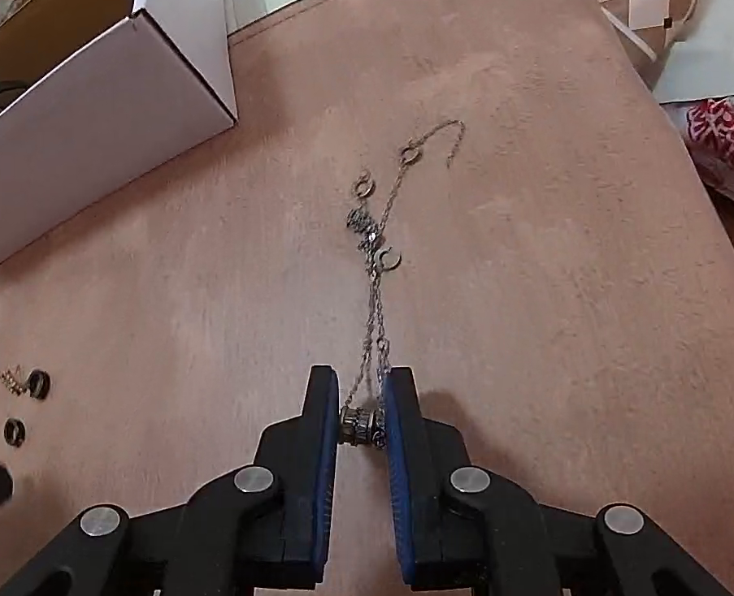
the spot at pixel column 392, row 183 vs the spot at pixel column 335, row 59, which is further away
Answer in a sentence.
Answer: As for the spot at pixel column 392, row 183 and the spot at pixel column 335, row 59, the farther away is the spot at pixel column 335, row 59.
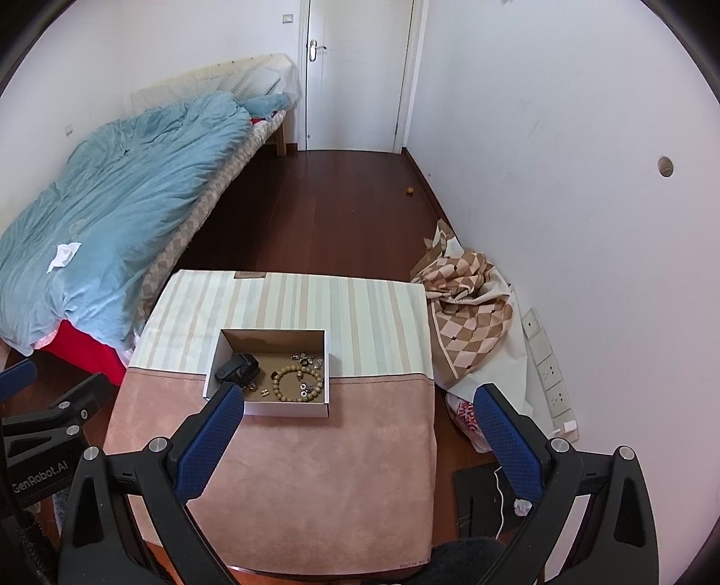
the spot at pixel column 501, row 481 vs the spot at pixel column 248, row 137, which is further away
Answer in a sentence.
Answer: As for the spot at pixel column 501, row 481 and the spot at pixel column 248, row 137, the farther away is the spot at pixel column 248, row 137.
